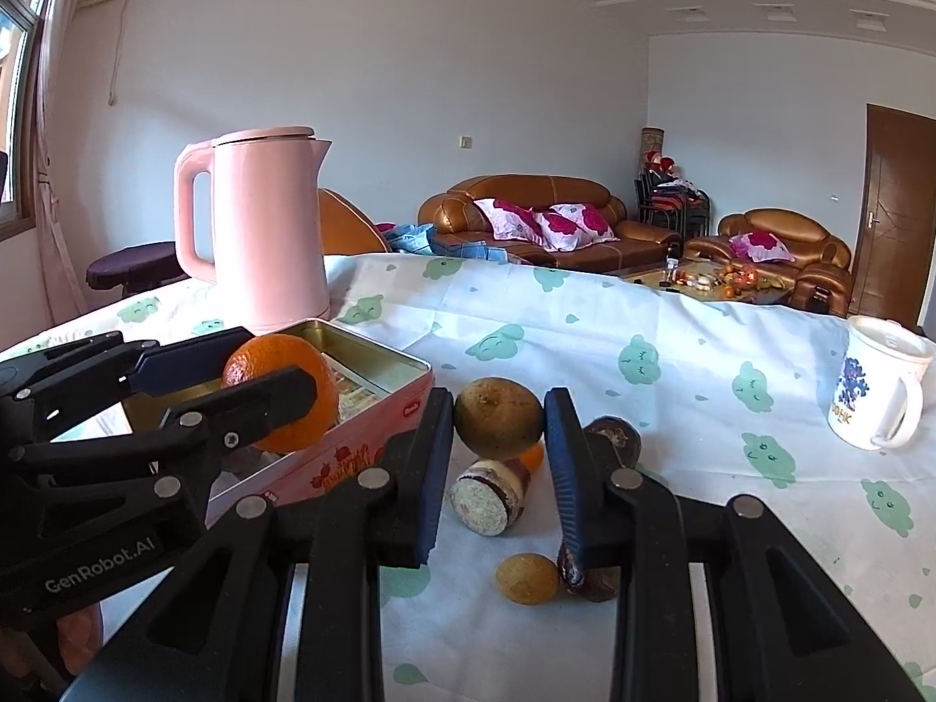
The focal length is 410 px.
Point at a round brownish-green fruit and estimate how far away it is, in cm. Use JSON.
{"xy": [499, 420], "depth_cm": 11.1}
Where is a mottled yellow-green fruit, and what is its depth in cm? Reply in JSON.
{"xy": [525, 580], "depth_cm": 14.6}
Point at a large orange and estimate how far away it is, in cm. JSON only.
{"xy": [265, 354], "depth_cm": 13.3}
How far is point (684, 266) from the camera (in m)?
2.196
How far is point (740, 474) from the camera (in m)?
0.227
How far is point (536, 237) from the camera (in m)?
2.599
